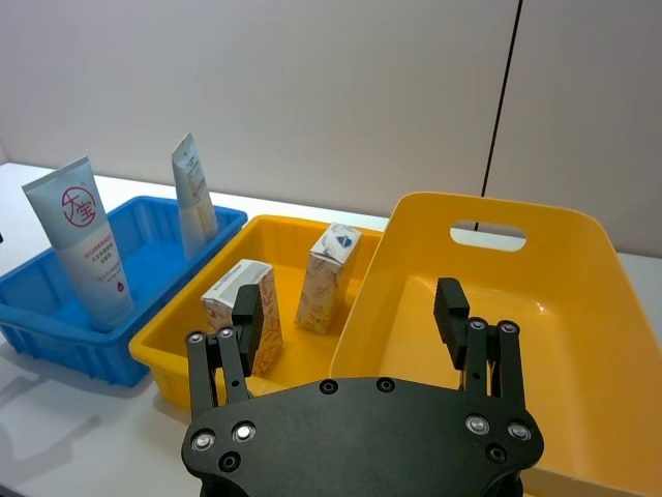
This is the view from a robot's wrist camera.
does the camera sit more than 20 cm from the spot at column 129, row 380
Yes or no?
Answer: Yes.
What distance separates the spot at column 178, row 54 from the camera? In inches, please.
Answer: Roughly 24.6 in.
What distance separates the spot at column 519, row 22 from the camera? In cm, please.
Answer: Roughly 45.4 cm.
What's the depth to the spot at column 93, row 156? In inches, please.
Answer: Roughly 31.4 in.
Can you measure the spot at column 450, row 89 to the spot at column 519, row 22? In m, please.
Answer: Roughly 0.105 m.
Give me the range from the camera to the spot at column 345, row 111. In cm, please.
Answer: Roughly 59.6 cm.
